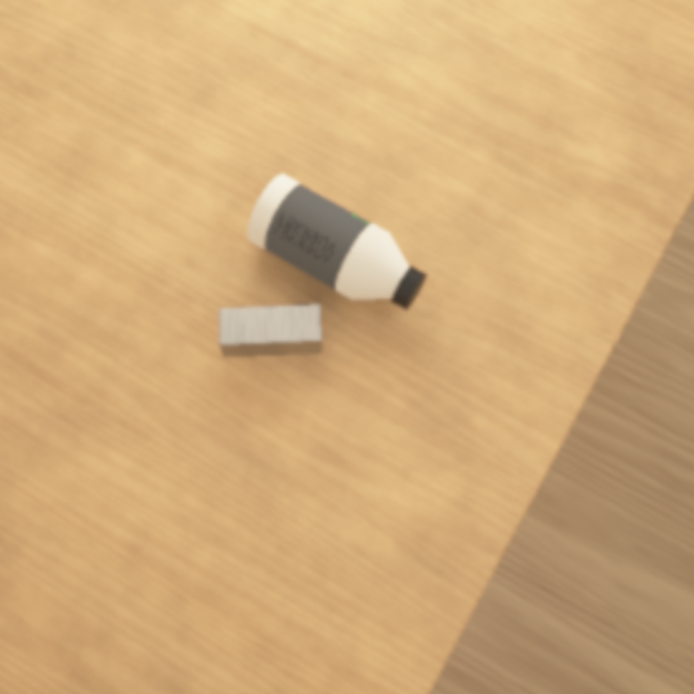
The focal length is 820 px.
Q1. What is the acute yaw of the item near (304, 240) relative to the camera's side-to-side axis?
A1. about 31°

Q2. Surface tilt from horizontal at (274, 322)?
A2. about 0°

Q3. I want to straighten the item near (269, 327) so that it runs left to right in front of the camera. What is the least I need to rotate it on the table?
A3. about 3°

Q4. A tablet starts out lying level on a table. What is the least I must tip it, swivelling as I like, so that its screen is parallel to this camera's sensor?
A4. about 21°

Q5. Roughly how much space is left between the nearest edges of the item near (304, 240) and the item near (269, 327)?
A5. about 1.7 centimetres

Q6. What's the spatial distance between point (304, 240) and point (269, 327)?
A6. about 6.6 centimetres

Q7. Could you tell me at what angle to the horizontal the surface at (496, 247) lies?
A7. about 0°

